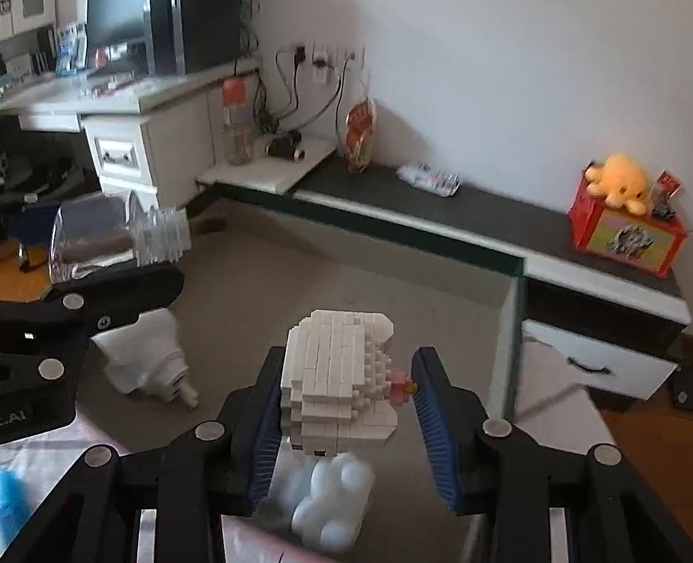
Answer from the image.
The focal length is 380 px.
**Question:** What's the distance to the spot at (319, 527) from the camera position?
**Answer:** In camera coordinates, the spot at (319, 527) has a depth of 0.137 m.

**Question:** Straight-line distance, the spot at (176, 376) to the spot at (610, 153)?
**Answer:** The actual distance between the spot at (176, 376) and the spot at (610, 153) is close to 1.206 m.

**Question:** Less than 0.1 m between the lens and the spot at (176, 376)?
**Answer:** No.

